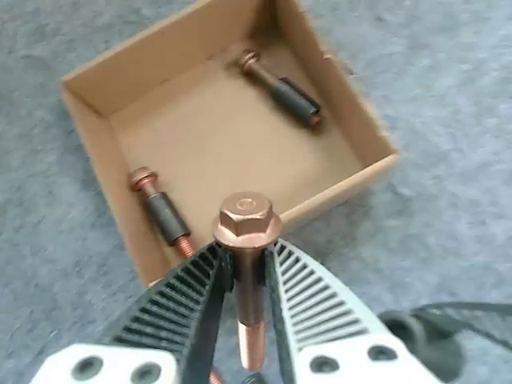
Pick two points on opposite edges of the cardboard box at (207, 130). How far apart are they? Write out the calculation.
Actual span ≈ 15.9 cm
Endpoints: (99, 180), (341, 70)
Span in pixels = √((341 − 99)² + (180 − 70)²) = 266 px
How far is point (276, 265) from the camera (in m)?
0.108
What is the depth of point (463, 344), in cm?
21.5
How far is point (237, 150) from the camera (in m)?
0.263
